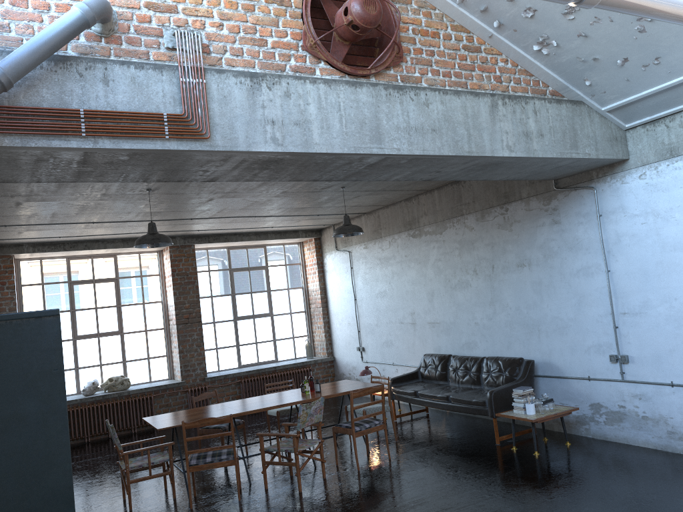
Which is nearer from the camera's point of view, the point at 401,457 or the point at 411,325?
the point at 401,457

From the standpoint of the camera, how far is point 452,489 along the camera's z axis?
637 centimetres

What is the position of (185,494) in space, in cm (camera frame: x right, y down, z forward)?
(-191, 293, 727)

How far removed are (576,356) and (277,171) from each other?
488 centimetres

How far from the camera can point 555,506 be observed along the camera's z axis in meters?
5.57

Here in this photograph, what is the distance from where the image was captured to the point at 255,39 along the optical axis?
4999mm

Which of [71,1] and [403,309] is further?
[403,309]

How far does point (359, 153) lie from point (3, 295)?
888cm

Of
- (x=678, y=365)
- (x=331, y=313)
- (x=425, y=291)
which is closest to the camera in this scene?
(x=678, y=365)

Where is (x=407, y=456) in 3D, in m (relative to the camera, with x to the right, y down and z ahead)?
(0.88, 2.65, 7.83)

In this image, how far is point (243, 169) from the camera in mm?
5344

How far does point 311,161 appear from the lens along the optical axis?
531cm

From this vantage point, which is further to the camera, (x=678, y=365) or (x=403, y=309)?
(x=403, y=309)

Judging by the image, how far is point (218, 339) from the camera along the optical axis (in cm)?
1367

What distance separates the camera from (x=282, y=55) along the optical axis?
5103 mm

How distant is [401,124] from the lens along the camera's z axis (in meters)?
5.48

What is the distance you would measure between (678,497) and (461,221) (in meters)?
5.23

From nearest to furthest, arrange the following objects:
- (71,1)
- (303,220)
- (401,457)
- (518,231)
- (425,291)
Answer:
1. (71,1)
2. (401,457)
3. (518,231)
4. (425,291)
5. (303,220)

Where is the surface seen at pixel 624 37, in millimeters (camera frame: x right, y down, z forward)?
(2722, -2100, 5687)

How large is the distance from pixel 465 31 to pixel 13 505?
563cm

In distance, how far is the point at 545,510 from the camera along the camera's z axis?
5499 millimetres

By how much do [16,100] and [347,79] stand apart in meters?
2.71

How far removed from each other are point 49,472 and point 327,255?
35.6ft
